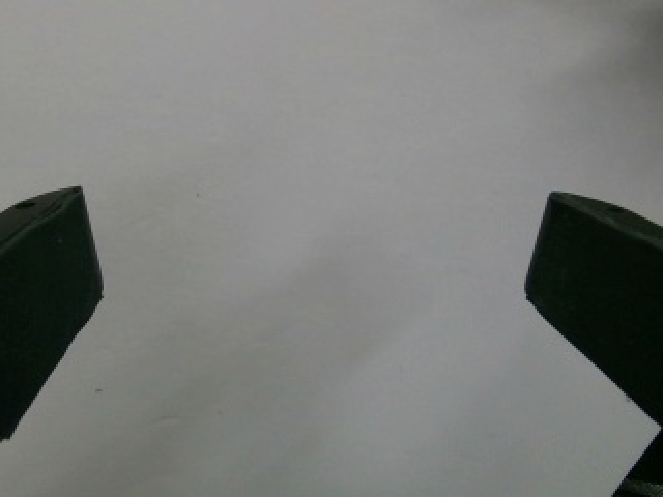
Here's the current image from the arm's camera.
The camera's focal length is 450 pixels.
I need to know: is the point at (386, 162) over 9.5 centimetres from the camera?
Yes
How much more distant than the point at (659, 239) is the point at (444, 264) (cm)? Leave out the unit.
12.4
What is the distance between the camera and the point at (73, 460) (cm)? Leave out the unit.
13.0
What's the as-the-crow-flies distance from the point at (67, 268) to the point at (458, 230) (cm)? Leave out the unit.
16.6
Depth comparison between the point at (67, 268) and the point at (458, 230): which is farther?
point at (458, 230)
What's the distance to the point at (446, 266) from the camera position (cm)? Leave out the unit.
19.5
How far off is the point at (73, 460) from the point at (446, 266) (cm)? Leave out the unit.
15.4
